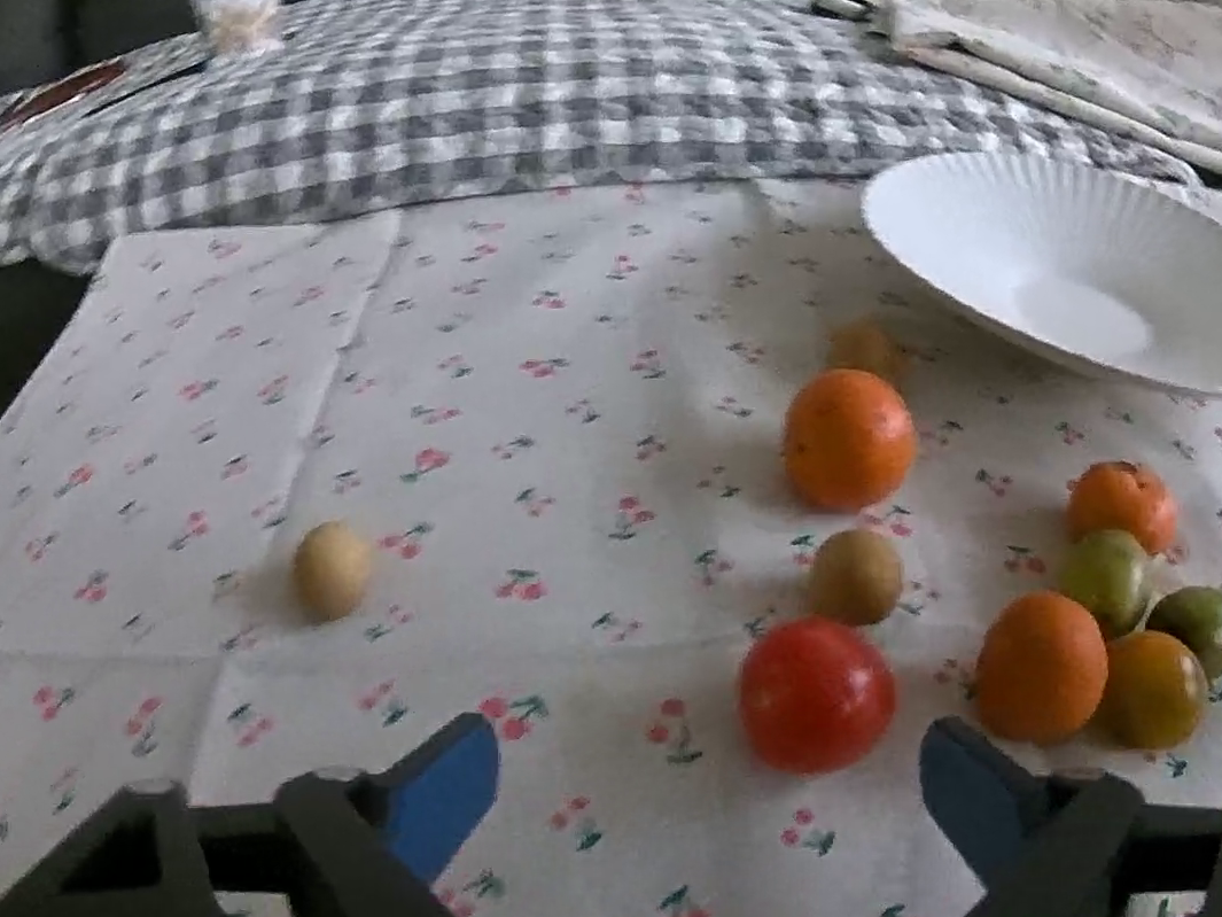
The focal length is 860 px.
Q1. Asked to hand over the right-hand one of the two as seen in the picture, which would you give, the red tomato near 815,697 or the green fruit near 1211,619?
[1] the red tomato [2] the green fruit
A1. 2

Q2. Suppose two grippers wait at opposite side edges of the image. Which one, left or right, has the shorter reach to the red tomato near 815,697?
[1] left [2] right
A2. 2

